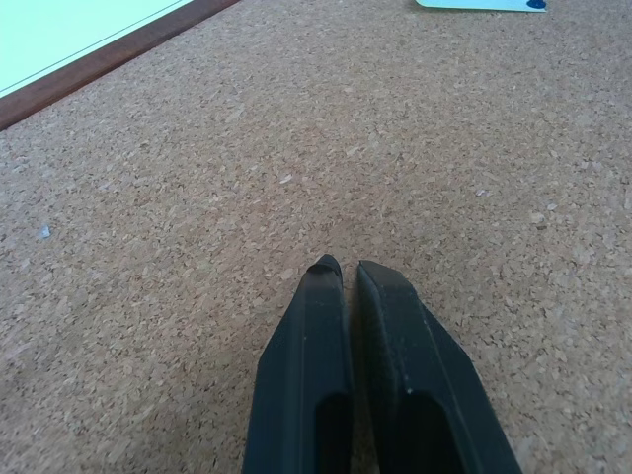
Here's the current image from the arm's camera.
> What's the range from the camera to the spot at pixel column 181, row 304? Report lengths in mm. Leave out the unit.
103
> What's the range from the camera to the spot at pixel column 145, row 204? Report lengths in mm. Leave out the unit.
124
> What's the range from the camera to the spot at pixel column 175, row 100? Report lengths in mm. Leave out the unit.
155
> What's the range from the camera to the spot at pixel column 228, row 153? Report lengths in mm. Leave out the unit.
135
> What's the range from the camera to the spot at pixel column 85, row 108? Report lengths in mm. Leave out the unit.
156
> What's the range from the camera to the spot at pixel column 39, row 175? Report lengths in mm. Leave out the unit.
135
